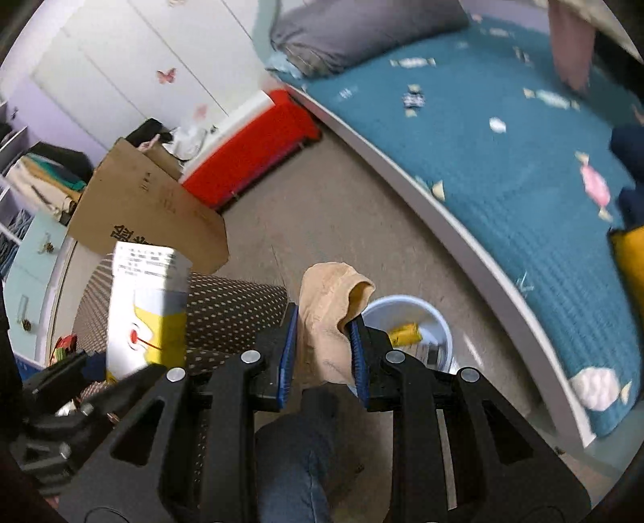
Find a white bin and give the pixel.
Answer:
(427, 317)

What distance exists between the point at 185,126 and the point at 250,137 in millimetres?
522

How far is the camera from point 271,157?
4.360ft

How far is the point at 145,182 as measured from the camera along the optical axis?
0.891 meters

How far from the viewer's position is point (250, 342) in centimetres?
35.3

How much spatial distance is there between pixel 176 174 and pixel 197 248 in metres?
0.468

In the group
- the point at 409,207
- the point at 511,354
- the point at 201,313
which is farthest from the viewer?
the point at 409,207

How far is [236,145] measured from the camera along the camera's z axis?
3.888ft

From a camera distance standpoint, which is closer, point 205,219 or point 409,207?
point 409,207

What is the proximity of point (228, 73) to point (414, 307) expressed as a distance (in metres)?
1.553

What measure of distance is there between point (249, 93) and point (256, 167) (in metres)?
0.525

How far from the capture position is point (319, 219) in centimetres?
110.5

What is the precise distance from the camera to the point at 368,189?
41.37 inches

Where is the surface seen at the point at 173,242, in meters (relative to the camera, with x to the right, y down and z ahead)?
(-0.731, -0.024, 1.052)

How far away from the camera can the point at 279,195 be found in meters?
1.310

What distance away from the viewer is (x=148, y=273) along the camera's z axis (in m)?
0.101

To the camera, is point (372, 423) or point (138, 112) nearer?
point (372, 423)

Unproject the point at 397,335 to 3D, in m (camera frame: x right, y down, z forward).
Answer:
(0.214, 0.255, 0.666)

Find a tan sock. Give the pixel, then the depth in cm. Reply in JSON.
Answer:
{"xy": [328, 317], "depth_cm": 9.7}
